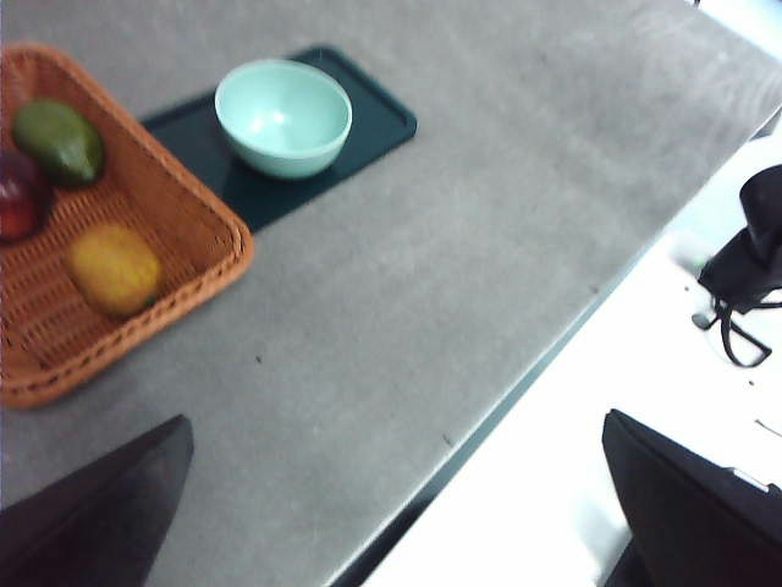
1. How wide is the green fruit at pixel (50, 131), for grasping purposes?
2.0 inches
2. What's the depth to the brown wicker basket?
15.6 inches
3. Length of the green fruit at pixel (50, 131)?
3.0 inches
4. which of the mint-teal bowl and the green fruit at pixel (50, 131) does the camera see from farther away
the mint-teal bowl
